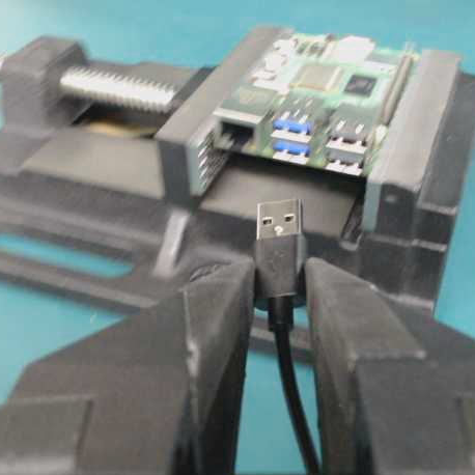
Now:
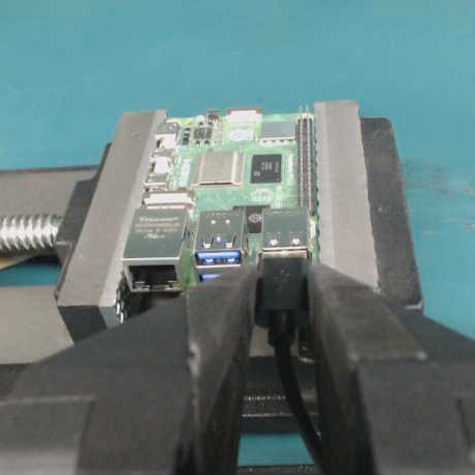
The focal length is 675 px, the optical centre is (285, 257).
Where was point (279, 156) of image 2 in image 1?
[375, 79]
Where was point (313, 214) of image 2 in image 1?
[387, 124]
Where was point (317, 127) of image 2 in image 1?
[418, 65]
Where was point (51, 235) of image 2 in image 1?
[167, 103]
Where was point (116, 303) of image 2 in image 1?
[201, 147]
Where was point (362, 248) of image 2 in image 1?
[418, 155]
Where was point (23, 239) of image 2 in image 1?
[144, 101]
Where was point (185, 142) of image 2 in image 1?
[298, 53]
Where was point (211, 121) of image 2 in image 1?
[327, 42]
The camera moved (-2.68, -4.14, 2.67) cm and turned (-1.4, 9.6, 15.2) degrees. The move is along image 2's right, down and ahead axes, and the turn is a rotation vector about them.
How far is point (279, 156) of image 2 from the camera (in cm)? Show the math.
In image 1: (375, 79)
Lens distortion: small
With the camera's turn undone = (375, 79) rotated by (1.4, -9.6, -15.2) degrees = (211, 59)
Disparity in y = 59 - 156 = -97 px
Pixels from centre = 59 - 257 = -198 px
Depth = (focal length * move down - pixels from centre * move ahead) / disparity = (675 * (-4.14) - (-198) * 2.67) / (-97) = (-2794.5 - (-528.66)) / (-97) = -2265.84 / (-97) = 23.4 cm
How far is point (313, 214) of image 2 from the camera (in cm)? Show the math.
In image 1: (387, 124)
Lens distortion: small
With the camera's turn undone = (387, 124) rotated by (1.4, -9.6, -15.2) degrees = (234, 101)
Disparity in y = 101 - 214 = -113 px
Pixels from centre = 101 - 257 = -156 px
Depth = (focal length * move down - pixels from centre * move ahead) / disparity = (675 * (-4.14) - (-156) * 2.67) / (-113) = (-2794.5 - (-416.52)) / (-113) = -2377.98 / (-113) = 21.0 cm
